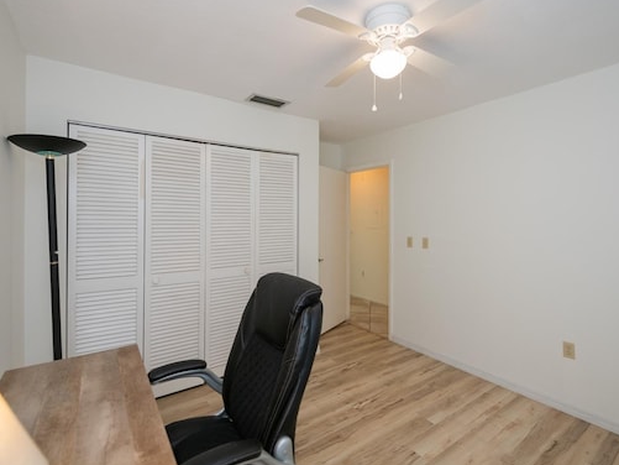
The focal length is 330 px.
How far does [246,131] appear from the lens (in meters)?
2.83

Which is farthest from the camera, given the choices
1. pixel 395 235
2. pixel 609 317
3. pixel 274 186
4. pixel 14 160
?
pixel 395 235

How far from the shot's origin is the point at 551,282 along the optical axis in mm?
2411

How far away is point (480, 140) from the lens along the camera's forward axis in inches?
110

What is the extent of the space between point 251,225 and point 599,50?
268 centimetres

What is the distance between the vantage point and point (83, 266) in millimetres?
2232

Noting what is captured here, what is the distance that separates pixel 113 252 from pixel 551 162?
3.24m

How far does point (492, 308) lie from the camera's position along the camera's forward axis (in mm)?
2783

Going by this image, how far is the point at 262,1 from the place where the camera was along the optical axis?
4.89ft

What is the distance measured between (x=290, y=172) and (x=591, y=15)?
7.48ft

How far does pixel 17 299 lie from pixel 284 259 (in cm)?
187

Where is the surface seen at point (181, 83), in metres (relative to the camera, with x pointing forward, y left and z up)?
(2.41, 0.95, 1.11)

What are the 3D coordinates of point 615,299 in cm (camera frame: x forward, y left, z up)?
(211, -200, -43)

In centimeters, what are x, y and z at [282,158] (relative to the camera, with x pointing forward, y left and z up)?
(307, 25, 70)

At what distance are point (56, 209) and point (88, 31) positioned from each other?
39.8 inches

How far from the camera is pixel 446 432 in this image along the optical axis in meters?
2.14

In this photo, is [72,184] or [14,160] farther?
[72,184]

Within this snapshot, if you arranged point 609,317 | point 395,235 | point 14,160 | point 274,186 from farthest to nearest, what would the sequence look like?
point 395,235, point 274,186, point 609,317, point 14,160

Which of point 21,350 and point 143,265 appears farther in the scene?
point 143,265

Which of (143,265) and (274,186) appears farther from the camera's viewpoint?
(274,186)

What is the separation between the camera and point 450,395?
2590 mm

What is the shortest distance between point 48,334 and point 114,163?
1.16m

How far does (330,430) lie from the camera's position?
215 centimetres
